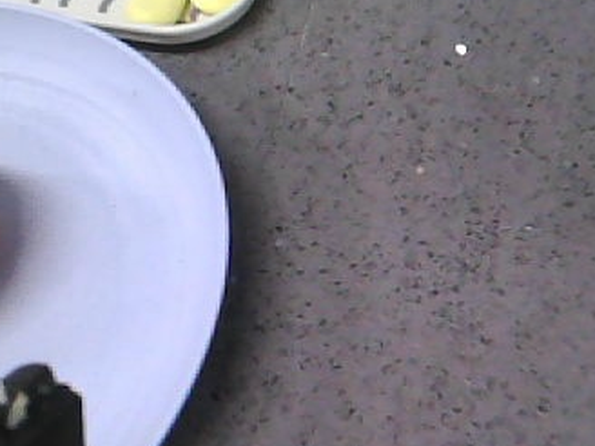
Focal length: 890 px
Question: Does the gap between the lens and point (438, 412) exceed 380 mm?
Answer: no

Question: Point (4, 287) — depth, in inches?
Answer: Somewhere near 11.6 in.

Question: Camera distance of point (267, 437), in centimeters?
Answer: Around 26.4 cm.

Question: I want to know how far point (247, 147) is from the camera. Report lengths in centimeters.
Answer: The camera is 32.3 cm from point (247, 147).

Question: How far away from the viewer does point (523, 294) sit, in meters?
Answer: 0.283 m or so.

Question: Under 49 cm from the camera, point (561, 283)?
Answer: yes

